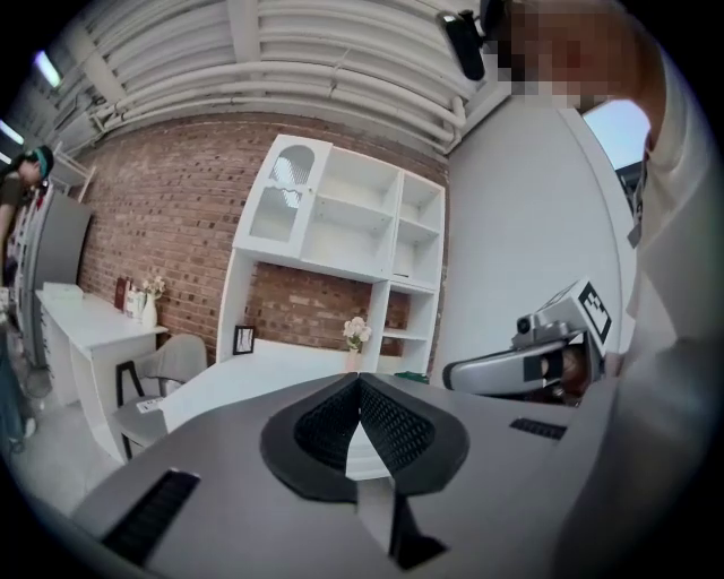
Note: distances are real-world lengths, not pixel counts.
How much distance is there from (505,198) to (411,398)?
1299 mm

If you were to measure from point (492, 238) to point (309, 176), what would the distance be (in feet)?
3.60

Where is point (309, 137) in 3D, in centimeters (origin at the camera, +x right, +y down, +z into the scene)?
(-38.9, -118.1, 102.9)

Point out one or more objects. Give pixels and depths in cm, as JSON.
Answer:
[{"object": "cabinet door", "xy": [283, 198], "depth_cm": 67.7}]

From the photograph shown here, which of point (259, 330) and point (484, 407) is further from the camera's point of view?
point (259, 330)

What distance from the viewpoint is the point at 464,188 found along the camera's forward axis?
3.735 ft

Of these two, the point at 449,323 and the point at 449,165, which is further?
the point at 449,165

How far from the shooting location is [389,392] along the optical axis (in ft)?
0.25

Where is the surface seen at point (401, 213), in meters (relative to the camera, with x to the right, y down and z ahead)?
(0.281, -0.525, 1.089)

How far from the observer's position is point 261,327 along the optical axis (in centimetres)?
91.5

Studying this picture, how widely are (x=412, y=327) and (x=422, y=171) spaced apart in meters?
1.30

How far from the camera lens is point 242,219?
24.37 inches

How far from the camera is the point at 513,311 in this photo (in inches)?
27.67

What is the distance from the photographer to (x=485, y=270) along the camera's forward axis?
35.72 inches

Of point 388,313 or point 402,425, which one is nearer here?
point 402,425

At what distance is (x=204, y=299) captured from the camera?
2.717 feet

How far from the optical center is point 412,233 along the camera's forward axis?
949 mm

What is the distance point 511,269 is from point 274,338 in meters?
1.40
